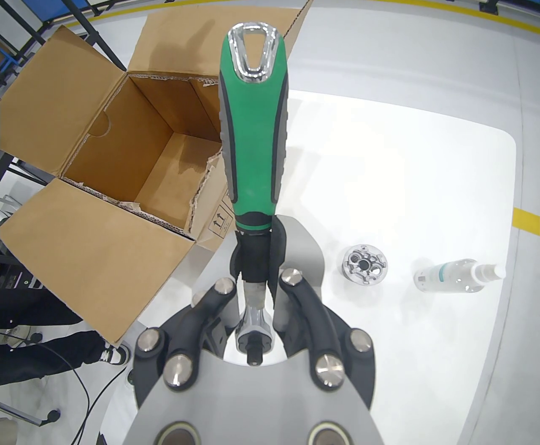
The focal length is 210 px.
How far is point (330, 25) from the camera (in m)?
1.50
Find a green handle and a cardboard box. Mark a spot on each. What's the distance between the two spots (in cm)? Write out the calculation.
Green handle: at (252, 95), depth ≈ 7.6 cm
Cardboard box: at (130, 146), depth ≈ 42.1 cm
Difference across the image ≈ 29.3 cm
Depth difference = 42.1 − 7.6 = 34.5 cm
Straight-line distance = √(difference across the image² + depth difference²) = √(29.3² + 34.5²) = 45.3 cm
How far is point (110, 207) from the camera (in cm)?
26.4
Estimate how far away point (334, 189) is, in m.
0.38
